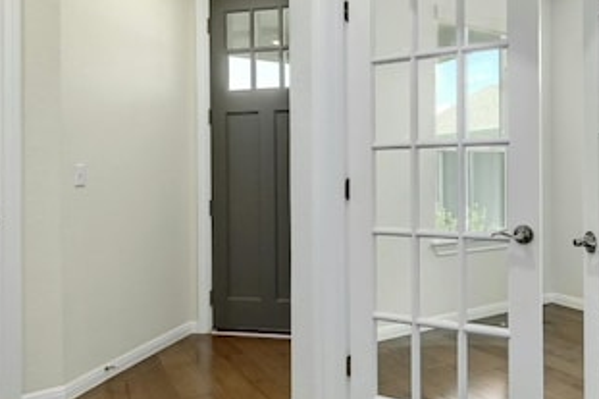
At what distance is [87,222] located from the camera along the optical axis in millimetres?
2953

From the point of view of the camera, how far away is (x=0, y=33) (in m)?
2.61

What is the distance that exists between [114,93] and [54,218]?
0.80 metres

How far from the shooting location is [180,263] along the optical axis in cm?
376

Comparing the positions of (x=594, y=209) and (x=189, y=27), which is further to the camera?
(x=189, y=27)

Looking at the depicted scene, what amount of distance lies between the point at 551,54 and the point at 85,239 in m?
3.77

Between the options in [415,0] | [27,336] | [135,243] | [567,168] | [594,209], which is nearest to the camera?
[594,209]

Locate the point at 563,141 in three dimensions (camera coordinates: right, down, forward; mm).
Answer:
(2226, -489, 4098)

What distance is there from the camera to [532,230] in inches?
63.1

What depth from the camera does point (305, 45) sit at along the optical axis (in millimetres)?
2167

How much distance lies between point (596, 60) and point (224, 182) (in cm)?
279

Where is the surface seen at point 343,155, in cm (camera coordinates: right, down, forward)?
(19, -18, 206)

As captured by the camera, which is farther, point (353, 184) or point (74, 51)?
point (74, 51)

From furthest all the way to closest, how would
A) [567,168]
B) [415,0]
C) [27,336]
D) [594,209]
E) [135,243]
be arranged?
1. [567,168]
2. [135,243]
3. [27,336]
4. [415,0]
5. [594,209]

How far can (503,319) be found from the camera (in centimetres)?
173

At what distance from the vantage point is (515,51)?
1622 mm

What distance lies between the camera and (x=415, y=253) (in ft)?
6.25

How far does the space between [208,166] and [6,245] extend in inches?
56.7

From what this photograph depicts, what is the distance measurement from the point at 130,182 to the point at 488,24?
7.61 ft

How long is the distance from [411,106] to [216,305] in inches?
96.1

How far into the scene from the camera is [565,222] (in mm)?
4116

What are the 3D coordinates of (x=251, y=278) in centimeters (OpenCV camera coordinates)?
(-31, 55, 376)
